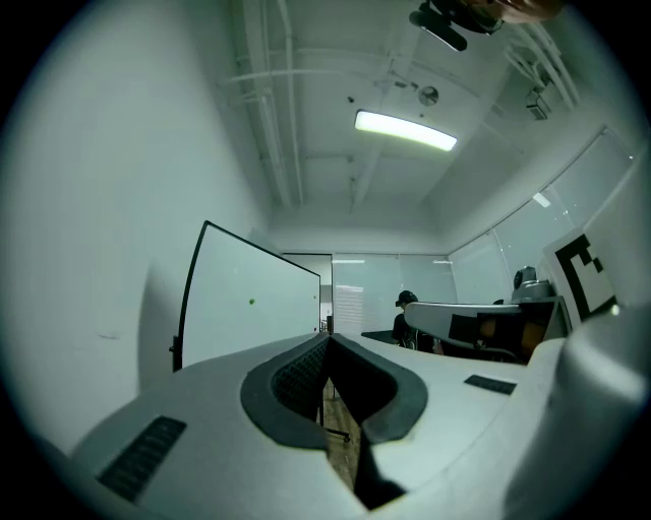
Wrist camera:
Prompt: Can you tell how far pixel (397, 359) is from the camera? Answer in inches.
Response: 2.7

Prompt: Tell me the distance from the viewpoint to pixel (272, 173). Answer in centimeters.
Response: 232.2

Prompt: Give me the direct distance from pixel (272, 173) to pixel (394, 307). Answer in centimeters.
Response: 312.8

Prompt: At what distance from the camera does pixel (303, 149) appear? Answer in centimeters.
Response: 205.3

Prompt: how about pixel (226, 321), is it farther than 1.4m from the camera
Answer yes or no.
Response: No

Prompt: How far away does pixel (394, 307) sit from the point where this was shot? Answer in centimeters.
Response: 250.2

